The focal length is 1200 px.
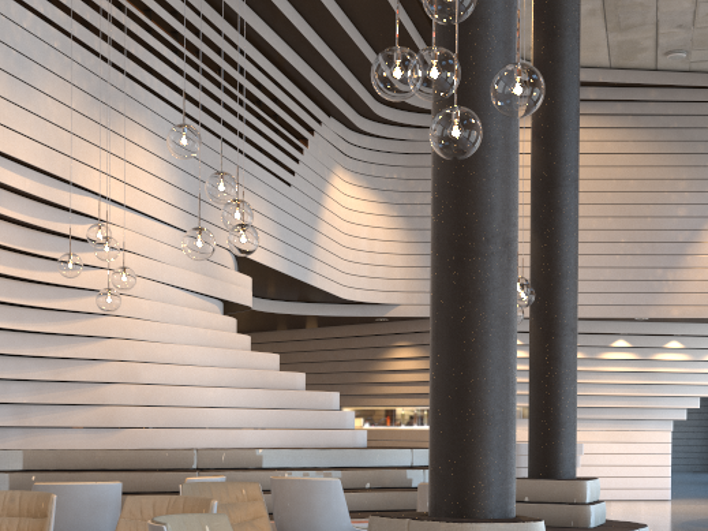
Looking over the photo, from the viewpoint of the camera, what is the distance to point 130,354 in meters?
9.76

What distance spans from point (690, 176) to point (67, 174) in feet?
36.4

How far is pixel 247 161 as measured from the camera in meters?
12.9

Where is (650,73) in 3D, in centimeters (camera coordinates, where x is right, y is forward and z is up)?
(413, 1747, 264)

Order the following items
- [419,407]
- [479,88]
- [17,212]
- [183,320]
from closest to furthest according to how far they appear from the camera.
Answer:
[479,88], [17,212], [183,320], [419,407]

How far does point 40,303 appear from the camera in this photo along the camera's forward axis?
9.04 metres

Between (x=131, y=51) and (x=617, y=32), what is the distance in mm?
7832

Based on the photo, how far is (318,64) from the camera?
1478 centimetres

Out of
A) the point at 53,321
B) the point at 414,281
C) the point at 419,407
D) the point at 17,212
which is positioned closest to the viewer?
the point at 17,212

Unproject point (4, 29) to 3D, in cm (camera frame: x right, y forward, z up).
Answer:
(-230, 815, 153)

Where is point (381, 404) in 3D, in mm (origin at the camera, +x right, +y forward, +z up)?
(427, 18667, -2162)

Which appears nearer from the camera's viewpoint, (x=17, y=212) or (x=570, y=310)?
(x=17, y=212)

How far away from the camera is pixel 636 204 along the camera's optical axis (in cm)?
1759

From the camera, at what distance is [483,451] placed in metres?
4.99

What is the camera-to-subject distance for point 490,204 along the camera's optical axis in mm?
5134

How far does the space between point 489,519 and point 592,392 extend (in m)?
13.8

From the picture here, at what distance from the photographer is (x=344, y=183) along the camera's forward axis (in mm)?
16885

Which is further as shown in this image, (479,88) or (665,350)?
(665,350)

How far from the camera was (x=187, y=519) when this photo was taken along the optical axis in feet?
14.5

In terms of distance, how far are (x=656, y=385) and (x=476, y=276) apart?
1419 cm

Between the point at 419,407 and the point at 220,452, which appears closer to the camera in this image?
the point at 220,452

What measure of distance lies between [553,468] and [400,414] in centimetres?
977

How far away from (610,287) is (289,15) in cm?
671
